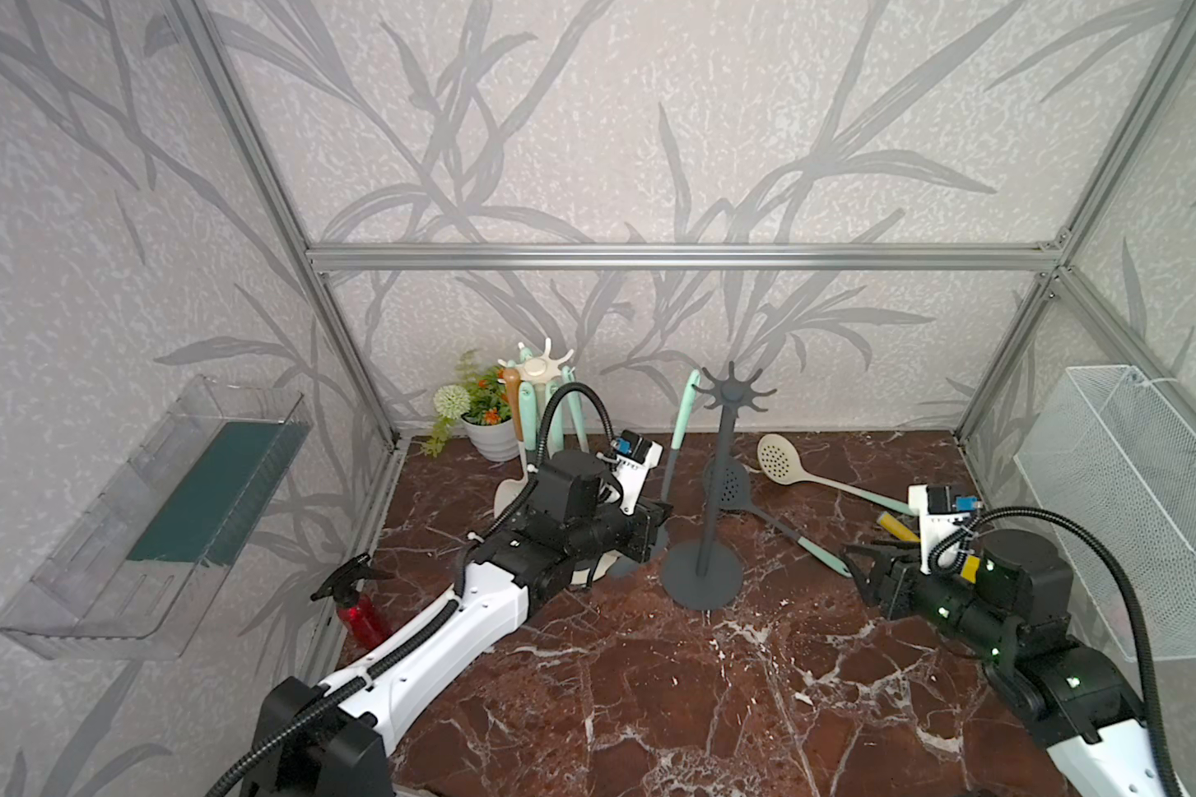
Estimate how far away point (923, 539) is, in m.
0.616
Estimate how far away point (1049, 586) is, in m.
0.494
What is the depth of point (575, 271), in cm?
100.3
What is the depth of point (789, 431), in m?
1.248
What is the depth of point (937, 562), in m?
0.601
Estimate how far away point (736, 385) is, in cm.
73.0
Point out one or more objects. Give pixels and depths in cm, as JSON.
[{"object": "cream skimmer wooden handle", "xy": [513, 376], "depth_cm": 72.6}, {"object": "dark grey utensil rack", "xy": [698, 576], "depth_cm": 101.4}]
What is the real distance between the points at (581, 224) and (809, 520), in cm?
63.1
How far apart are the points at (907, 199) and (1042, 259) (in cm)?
24.3
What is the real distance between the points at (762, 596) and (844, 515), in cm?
23.6
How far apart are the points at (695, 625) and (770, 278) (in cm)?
58.7
